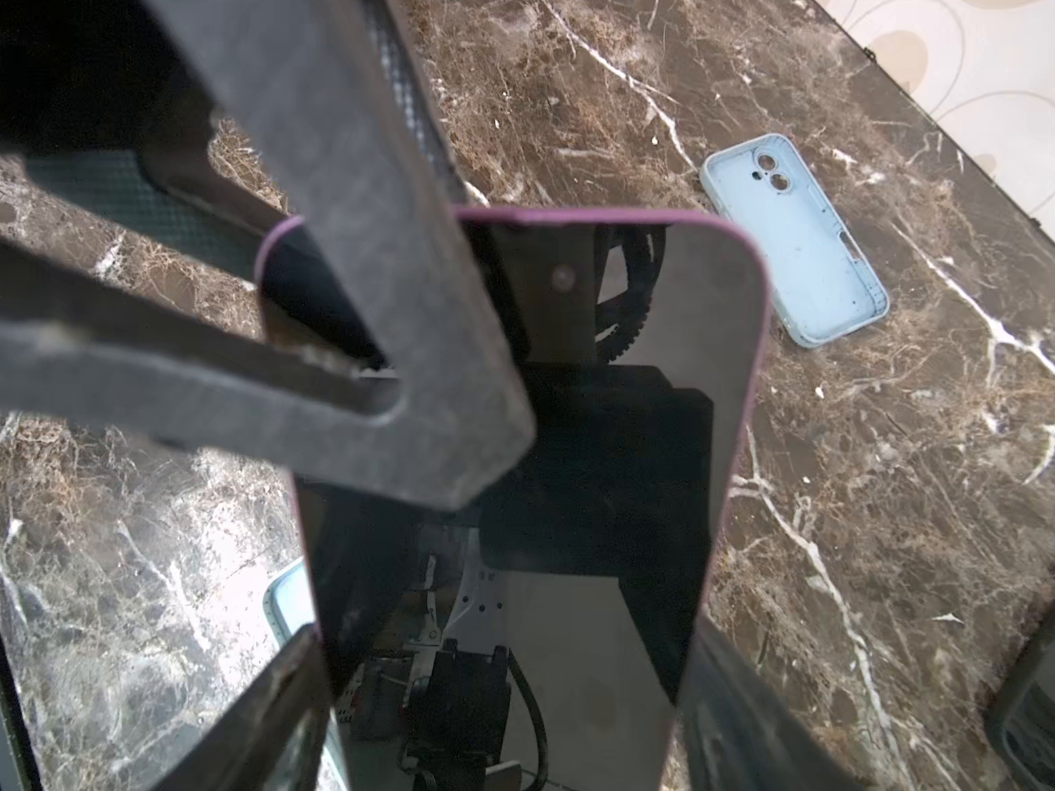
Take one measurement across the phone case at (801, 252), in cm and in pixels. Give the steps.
Physical size ~ 15.3 cm
Edges: (739, 144), (849, 333)
Apparent size = sqrt((849 - 739)**2 + (333 - 144)**2) = 219 px
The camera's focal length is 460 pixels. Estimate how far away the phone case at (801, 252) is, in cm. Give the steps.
Distance from the camera = focal length * physical size / apparent size = 460 * 15.3 / 219 = 32.1 cm
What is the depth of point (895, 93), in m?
0.379
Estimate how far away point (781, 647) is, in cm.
25.1
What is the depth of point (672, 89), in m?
0.364
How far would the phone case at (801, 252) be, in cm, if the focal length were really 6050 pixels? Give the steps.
Distance from the camera = focal length * physical size / apparent size = 6050 * 15.3 / 219 = 422.7 cm
